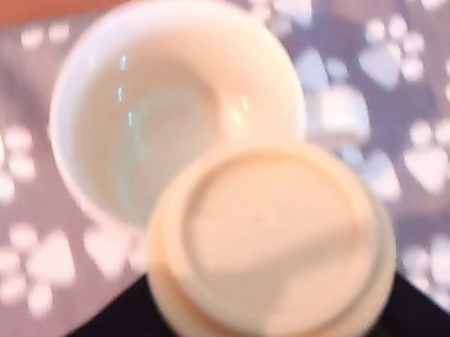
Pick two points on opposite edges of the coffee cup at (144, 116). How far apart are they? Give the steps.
Physical span: about 8.1 cm
Edges: (55, 157), (286, 52)
Apparent span = sqrt((286 - 55)^2 + (157 - 52)^2) = 254 px
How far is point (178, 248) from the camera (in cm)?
8.4
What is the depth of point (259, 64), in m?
0.233
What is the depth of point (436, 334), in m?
0.090
